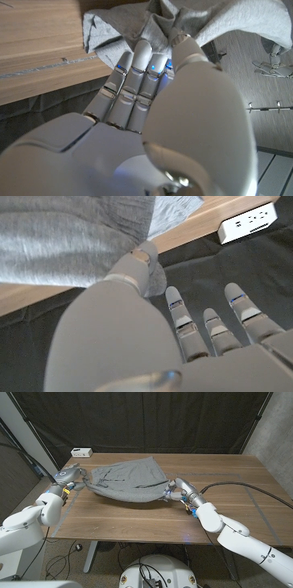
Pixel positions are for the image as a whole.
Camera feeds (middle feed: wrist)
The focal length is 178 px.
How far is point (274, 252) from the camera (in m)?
0.561
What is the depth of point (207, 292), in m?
0.611
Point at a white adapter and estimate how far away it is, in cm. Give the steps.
Pixel: (250, 222)
Edge pixels: (243, 213), (251, 234)
Apparent size = sqrt((251 - 243)**2 + (234 - 213)**2) = 22 px
Real size ~ 6.3 cm
Distance from the camera = focal length * real size / apparent size = 178 * 6.3 / 22 = 51.0 cm
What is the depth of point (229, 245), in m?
0.596
